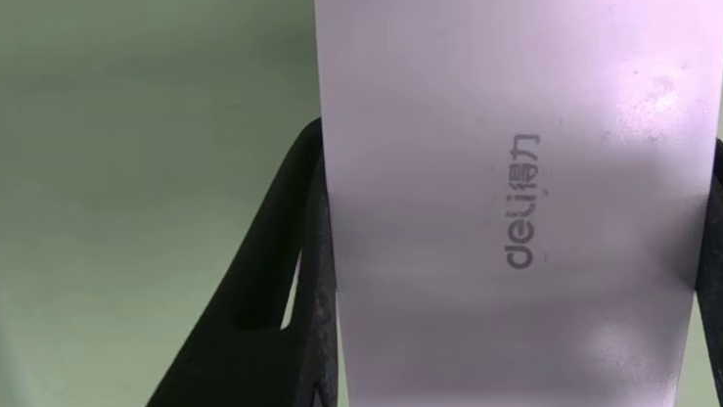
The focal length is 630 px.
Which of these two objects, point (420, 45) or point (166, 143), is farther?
point (166, 143)

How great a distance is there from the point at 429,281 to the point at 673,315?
0.046m

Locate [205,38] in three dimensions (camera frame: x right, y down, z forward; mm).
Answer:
(-40, -43, 170)

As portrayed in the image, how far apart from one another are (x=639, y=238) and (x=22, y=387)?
18.1cm

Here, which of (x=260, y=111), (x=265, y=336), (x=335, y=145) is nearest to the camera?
(x=265, y=336)

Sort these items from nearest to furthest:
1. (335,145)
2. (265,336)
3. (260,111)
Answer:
(265,336)
(335,145)
(260,111)

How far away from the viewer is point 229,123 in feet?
0.579

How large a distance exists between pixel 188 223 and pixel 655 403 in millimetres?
129

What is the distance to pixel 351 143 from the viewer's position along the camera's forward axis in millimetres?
106

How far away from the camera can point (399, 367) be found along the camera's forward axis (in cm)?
12.2

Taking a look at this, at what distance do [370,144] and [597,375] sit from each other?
0.203ft

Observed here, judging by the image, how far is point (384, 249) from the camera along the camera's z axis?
0.372 feet

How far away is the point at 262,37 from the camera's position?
6.66 inches

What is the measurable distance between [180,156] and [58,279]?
0.166 ft

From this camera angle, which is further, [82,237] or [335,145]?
[82,237]

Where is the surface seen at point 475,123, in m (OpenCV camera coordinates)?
(0.019, -0.013, 0.101)

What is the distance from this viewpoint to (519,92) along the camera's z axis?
9.8 centimetres

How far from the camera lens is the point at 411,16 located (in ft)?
0.315

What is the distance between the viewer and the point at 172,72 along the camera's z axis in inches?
6.81

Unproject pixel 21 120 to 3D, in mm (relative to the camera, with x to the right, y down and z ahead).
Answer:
(-88, -22, 179)

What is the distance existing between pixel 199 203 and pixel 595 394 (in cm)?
11.6

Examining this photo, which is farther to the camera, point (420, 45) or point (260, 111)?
point (260, 111)

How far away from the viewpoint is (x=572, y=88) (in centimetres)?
9.7
